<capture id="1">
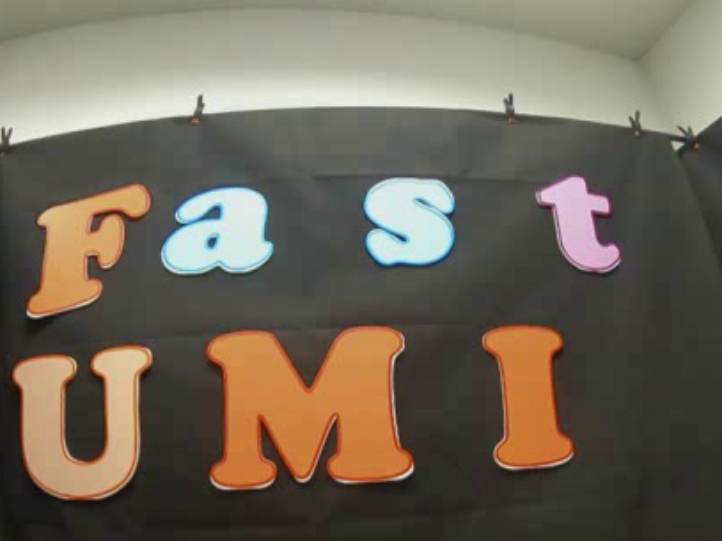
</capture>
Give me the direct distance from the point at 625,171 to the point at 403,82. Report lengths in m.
1.19 m

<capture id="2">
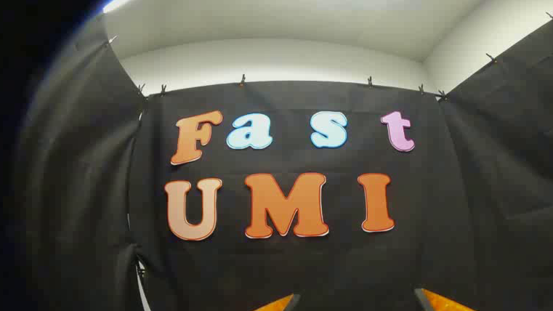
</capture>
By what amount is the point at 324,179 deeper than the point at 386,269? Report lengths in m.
0.27 m

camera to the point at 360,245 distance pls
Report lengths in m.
1.00 m

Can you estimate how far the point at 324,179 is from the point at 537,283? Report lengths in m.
1.23 m

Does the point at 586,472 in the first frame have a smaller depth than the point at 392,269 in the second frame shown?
No

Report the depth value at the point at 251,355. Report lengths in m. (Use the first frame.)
1.19 m

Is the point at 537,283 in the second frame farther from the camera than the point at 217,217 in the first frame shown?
No

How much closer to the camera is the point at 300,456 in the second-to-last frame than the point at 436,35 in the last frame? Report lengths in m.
1.06 m

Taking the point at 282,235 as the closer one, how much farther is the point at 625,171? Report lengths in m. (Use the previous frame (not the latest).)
0.22 m

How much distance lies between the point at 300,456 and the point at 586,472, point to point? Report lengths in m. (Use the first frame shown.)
0.59 m

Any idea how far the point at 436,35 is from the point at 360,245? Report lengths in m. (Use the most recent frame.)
2.92 m

